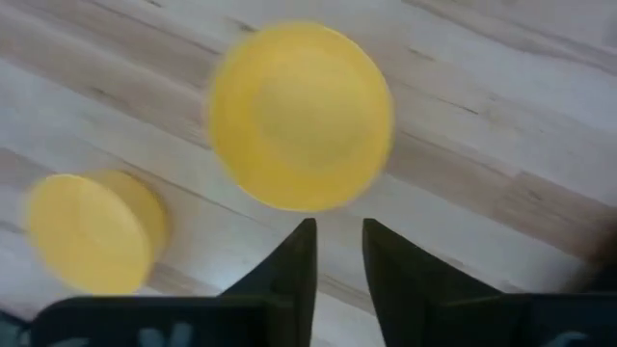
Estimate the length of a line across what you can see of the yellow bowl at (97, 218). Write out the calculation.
True span ≈ 11.6 cm
Edges: (29, 238), (165, 228)
Apparent span = √((165 − 29)² + (238 − 228)²) = 136 px
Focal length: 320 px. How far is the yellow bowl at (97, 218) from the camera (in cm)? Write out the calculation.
Depth = focal length × true span / apparent span = 320 × 11.6 / 136 = 27.3 cm
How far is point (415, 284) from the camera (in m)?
0.064
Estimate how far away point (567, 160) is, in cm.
21.5
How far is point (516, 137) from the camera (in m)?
0.217
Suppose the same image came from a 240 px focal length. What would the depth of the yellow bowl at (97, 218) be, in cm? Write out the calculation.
Depth = focal length × true span / apparent span = 240 × 11.6 / 136 = 20.5 cm
